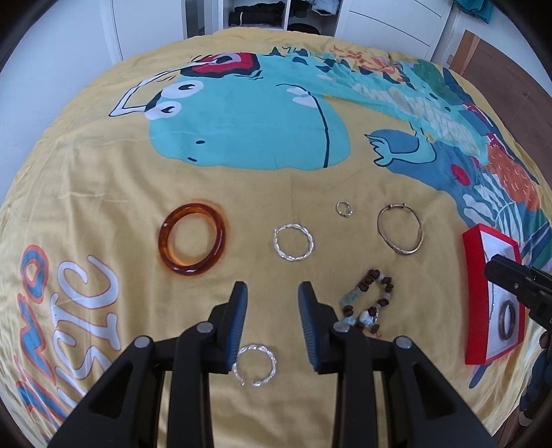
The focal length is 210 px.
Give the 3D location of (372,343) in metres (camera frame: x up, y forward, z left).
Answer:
(-0.045, 0.071, -0.040)

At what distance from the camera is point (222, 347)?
2.75 inches

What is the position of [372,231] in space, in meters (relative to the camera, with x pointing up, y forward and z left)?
(0.001, 0.225, -0.114)

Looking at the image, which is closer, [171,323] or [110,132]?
[171,323]

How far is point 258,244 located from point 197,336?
13.9cm

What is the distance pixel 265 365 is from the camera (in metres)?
0.16

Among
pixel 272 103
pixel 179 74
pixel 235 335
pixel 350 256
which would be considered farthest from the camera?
pixel 179 74

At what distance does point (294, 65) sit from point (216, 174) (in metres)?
0.39

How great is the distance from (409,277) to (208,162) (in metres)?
0.28

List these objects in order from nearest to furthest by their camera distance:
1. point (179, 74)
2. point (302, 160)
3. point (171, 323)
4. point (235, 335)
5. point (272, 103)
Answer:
point (235, 335) < point (171, 323) < point (302, 160) < point (272, 103) < point (179, 74)

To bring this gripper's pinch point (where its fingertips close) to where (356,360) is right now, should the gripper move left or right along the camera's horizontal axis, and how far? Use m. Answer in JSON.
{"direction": "right", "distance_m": 0.028}

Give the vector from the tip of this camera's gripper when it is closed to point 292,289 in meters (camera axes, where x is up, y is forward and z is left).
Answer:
(-0.019, 0.060, -0.017)

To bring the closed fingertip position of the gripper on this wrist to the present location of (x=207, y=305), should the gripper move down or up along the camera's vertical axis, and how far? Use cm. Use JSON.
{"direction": "down", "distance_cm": 3.3}

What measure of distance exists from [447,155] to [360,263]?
358mm

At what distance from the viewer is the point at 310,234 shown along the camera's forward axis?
215mm

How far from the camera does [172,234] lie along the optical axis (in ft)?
0.67

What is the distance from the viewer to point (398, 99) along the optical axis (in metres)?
0.39

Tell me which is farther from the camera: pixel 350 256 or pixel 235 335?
pixel 350 256

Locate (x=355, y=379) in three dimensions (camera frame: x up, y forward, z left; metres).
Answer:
(-0.046, 0.050, -0.025)

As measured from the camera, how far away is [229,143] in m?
0.26

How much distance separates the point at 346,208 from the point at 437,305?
17.0 cm

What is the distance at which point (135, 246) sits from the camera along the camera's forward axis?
192mm

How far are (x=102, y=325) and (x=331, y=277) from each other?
24.1cm

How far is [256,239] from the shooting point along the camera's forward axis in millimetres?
208

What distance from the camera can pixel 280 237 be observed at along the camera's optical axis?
0.21 meters

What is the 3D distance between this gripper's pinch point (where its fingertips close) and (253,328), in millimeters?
70

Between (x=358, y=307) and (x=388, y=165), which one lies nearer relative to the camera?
(x=358, y=307)
